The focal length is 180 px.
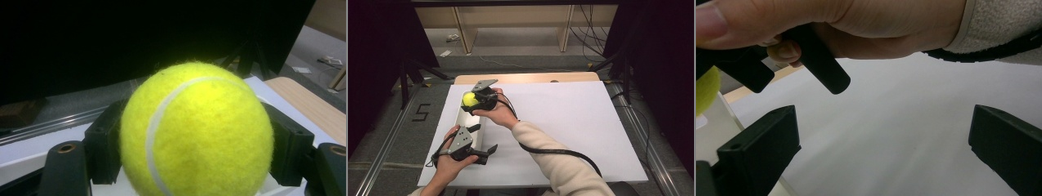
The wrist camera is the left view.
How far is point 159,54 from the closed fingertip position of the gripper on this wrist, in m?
0.970

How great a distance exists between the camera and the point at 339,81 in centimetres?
130.7

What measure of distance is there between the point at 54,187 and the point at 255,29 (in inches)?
52.42

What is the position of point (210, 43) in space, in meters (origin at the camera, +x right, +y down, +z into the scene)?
(0.247, -0.350, 1.129)

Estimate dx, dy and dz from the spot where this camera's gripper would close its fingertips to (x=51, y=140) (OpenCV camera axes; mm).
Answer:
(-189, 55, 150)

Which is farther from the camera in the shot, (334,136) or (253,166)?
(334,136)

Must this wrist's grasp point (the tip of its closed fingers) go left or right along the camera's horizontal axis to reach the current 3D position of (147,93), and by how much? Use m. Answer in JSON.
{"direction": "left", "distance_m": 0.019}

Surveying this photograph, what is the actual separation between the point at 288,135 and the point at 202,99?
0.040m

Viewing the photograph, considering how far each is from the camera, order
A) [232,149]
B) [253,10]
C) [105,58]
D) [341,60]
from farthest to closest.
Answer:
[341,60]
[253,10]
[105,58]
[232,149]

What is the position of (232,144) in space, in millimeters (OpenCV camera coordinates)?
(21, 16, 61)

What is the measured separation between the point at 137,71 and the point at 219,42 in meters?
0.557

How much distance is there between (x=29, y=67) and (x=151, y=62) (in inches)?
23.94

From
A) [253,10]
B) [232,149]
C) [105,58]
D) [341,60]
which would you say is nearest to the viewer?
[232,149]

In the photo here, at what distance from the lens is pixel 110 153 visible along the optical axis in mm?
72

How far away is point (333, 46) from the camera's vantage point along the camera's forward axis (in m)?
1.852

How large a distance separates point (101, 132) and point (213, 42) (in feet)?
3.810

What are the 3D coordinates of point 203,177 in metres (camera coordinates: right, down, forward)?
(0.011, 0.027, 0.061)

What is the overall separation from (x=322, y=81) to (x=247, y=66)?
639 millimetres

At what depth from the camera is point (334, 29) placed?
1.288 m

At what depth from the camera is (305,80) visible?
1.442 meters

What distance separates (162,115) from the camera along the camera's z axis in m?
0.062

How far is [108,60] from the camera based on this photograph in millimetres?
947

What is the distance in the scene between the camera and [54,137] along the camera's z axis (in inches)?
10.51

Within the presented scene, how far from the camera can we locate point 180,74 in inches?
2.80

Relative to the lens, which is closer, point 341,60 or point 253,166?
point 253,166

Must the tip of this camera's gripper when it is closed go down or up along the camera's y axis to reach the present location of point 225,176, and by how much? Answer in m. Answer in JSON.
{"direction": "down", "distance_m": 0.019}
